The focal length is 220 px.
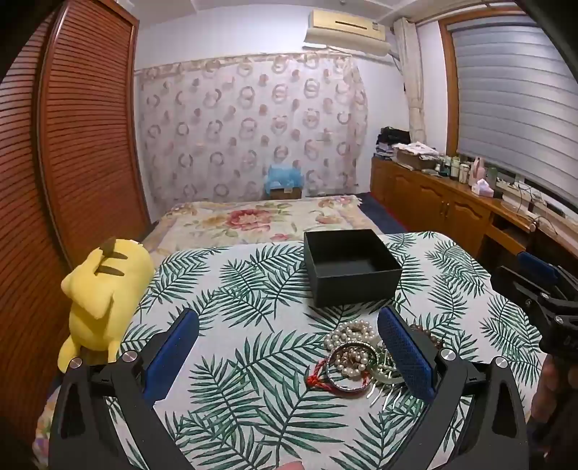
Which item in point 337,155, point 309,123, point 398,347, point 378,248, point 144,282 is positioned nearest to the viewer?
point 398,347

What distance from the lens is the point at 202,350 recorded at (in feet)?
0.80

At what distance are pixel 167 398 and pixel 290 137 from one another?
220.9cm

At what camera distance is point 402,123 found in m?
1.99

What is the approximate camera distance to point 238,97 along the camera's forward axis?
171.7cm

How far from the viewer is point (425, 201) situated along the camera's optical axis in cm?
149.0

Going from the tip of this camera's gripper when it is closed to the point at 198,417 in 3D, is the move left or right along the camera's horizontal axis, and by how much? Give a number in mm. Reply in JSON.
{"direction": "left", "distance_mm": 93}

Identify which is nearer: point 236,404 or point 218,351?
point 236,404

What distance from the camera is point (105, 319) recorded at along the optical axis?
0.38 m

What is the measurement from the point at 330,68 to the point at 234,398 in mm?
2470

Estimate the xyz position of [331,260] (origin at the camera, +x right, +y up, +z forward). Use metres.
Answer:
(0.079, -0.027, 0.404)

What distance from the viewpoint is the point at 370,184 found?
232.8 centimetres

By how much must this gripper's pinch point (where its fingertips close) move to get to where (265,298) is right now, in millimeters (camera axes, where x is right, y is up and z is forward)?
(-35, -44, 197)

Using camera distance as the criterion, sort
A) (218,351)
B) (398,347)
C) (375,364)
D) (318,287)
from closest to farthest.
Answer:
(398,347) < (375,364) < (218,351) < (318,287)

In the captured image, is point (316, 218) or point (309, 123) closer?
point (316, 218)

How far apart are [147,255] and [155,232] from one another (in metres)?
0.53

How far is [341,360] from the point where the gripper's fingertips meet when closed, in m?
0.14

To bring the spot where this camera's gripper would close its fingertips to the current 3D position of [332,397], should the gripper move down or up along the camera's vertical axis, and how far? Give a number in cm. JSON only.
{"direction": "down", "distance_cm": 12.4}

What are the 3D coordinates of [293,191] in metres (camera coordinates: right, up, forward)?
(0.049, 0.507, 2.036)

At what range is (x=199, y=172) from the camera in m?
1.99

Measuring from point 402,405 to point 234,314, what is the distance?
0.25 m

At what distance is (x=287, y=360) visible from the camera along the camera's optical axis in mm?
235

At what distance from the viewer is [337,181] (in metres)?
2.23

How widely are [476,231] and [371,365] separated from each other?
1.37 m

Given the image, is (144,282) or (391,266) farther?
(144,282)

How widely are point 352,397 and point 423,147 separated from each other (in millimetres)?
2081

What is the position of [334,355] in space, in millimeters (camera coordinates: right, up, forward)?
(53, -125, 230)
